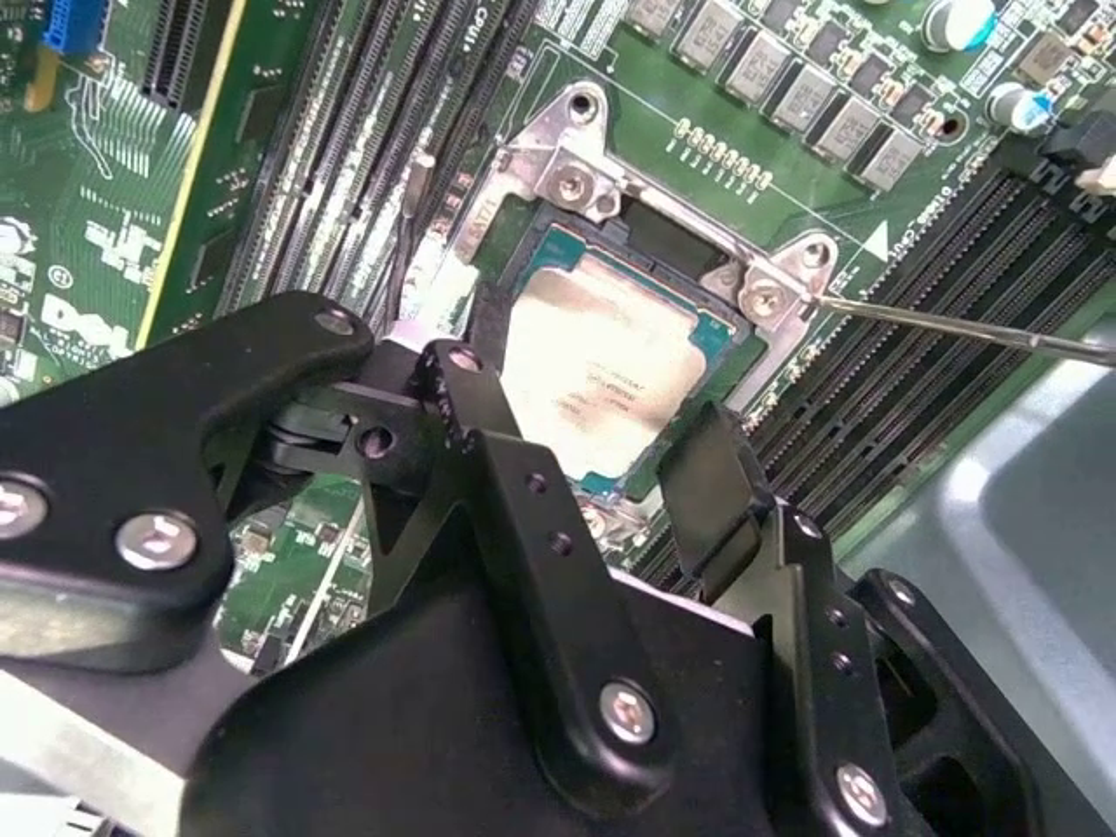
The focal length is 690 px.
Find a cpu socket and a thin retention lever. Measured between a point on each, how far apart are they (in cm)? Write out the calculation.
Cpu socket: pixel (680, 246), depth ≈ 14.2 cm
Thin retention lever: pixel (975, 328), depth ≈ 10.9 cm
Difference across the image ≈ 4.6 cm
Depth difference = 14.2 - 10.9 = 3.3 cm
Straight-line distance = √(difference across the image² + depth difference²) = √(4.6² + 3.3²) = 5.7 cm
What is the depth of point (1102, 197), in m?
0.123
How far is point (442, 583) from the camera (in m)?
0.077
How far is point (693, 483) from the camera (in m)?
0.142
